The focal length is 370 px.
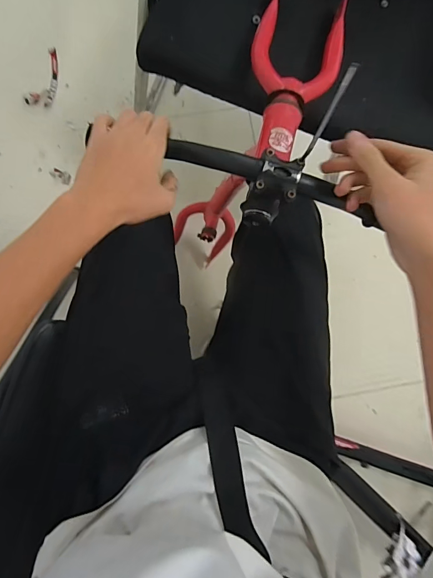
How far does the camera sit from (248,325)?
491mm

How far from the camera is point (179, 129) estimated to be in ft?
3.095

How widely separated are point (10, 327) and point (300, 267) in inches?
14.81

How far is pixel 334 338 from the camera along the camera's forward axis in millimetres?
1109

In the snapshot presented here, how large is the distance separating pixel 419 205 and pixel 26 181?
901 mm

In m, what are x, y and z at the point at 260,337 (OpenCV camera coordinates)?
(0.051, 0.055, 0.491)

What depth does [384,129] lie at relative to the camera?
1.816 feet

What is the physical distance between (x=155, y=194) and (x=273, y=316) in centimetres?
24.0

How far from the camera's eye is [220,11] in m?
0.491

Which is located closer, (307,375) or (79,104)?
(307,375)

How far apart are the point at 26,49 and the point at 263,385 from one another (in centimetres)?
99.7

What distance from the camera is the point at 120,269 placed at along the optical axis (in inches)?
18.16

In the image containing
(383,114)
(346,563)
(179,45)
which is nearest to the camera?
(346,563)

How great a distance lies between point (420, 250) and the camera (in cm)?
32.1

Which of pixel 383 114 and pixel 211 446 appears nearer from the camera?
pixel 211 446

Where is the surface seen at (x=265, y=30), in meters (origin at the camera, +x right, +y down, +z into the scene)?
(0.068, -0.362, 0.474)

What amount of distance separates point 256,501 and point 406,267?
26.7cm

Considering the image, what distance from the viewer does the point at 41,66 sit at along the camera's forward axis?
84.5 cm

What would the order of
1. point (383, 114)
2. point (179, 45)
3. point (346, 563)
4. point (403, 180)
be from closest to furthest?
point (403, 180)
point (346, 563)
point (179, 45)
point (383, 114)

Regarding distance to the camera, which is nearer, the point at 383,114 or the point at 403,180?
the point at 403,180

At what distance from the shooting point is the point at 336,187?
37.2cm

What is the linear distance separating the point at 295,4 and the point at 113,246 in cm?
46.3

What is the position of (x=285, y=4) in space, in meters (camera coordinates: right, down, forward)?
(0.107, -0.438, 0.521)
